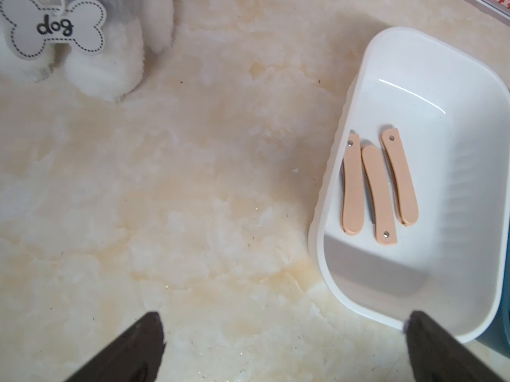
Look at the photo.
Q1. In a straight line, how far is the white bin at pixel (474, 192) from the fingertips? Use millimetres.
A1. roughly 257 millimetres

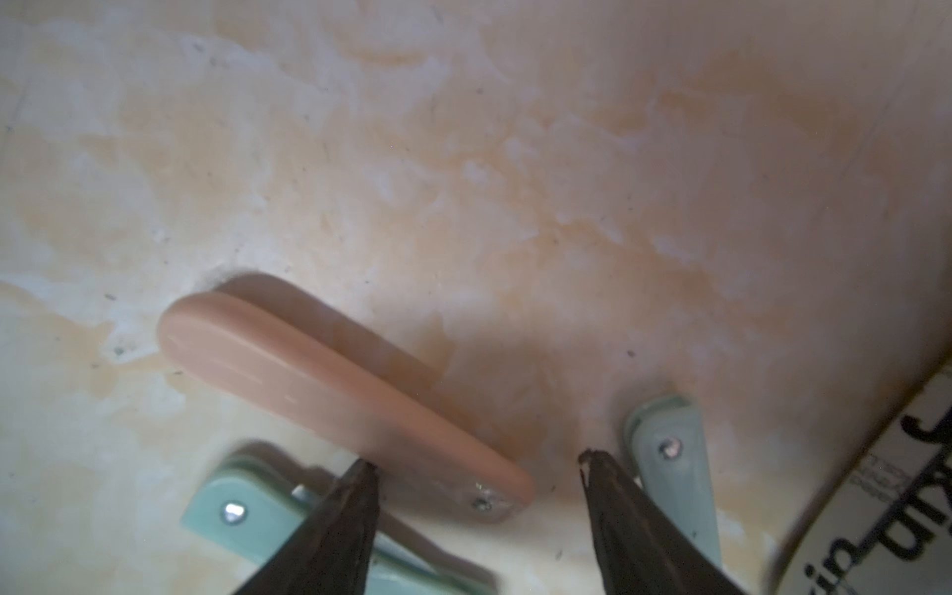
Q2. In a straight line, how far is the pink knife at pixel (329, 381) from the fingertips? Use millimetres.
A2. roughly 50 millimetres

